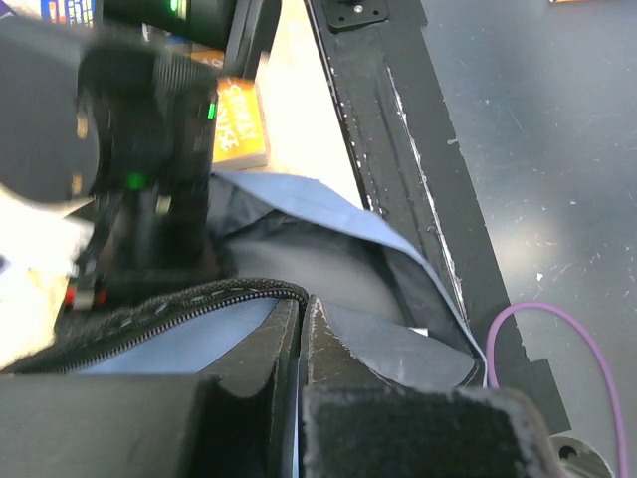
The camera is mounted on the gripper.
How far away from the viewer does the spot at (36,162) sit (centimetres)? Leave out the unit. 14.4
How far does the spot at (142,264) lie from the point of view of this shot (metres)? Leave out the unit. 0.229
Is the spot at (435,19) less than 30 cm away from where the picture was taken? no
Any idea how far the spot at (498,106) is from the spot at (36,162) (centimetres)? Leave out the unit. 42.7
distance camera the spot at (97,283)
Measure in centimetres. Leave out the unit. 21.5
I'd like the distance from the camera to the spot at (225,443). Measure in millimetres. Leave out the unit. 44
